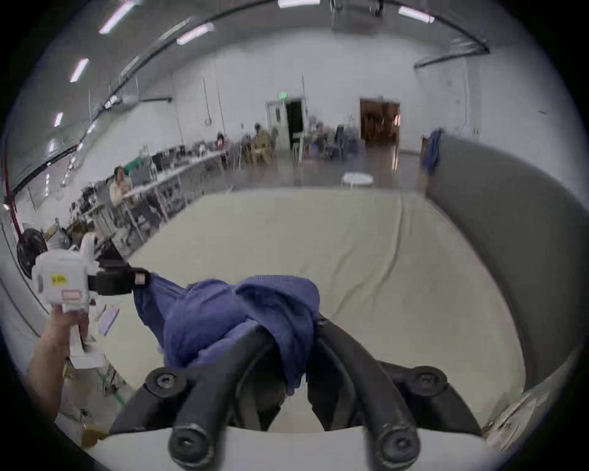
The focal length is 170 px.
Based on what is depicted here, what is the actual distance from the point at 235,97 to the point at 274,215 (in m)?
7.250

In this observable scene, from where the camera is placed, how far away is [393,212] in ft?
3.006

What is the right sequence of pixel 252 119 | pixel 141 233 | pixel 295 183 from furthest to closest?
pixel 252 119 → pixel 295 183 → pixel 141 233

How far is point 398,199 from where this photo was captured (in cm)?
105.6

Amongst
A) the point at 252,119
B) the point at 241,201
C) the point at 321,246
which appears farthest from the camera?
the point at 252,119

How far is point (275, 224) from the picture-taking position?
0.921 metres

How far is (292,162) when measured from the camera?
4.522 meters

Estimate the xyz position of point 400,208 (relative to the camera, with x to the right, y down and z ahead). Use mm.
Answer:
(656, -168, 945)

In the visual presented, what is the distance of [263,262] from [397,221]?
0.723 m

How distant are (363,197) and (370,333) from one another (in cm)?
92.7

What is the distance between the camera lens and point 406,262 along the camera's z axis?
0.591m

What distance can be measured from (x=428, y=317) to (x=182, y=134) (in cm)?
968.4

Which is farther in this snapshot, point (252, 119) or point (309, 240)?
point (252, 119)

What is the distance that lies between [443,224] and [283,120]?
22.180ft

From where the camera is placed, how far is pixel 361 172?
11.225 feet

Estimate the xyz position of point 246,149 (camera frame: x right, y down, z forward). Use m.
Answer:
(-1.557, -2.823, 5.103)

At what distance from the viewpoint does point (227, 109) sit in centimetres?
559.5

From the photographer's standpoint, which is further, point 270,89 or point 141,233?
point 270,89

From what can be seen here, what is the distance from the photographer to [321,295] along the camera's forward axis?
1.754 feet

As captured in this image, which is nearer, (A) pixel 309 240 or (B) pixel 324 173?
(A) pixel 309 240

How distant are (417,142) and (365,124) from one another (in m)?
2.322

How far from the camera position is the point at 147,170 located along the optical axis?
5.574ft

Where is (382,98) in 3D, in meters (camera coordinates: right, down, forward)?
(3.272, -5.100, 4.619)
